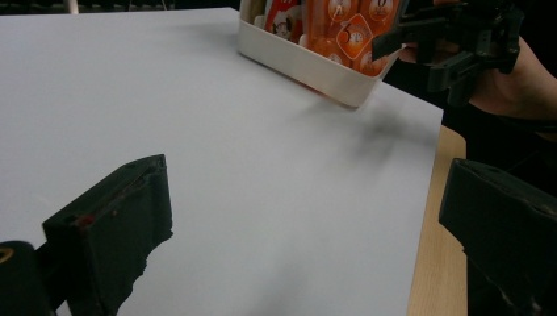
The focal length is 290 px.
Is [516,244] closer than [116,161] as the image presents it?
Yes

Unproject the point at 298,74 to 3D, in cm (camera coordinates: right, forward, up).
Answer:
(2.9, 40.8, 12.0)

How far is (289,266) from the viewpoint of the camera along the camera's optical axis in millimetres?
186

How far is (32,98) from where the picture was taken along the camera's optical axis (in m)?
0.236

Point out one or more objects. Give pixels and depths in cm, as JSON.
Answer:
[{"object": "tray", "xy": [309, 66], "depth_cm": 39.2}]

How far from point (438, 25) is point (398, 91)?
253 millimetres

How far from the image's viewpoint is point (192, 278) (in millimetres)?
162

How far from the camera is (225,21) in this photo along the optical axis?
55.7 centimetres

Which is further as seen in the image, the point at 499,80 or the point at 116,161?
the point at 499,80

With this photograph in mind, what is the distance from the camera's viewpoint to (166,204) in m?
0.086

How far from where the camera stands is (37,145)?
7.91 inches

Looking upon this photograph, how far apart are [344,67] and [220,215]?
0.262 m

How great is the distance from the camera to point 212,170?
0.233m

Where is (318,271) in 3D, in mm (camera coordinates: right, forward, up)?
(26, 189, -75)

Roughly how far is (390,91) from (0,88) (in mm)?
531

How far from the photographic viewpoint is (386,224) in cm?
24.4

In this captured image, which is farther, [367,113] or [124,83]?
[367,113]
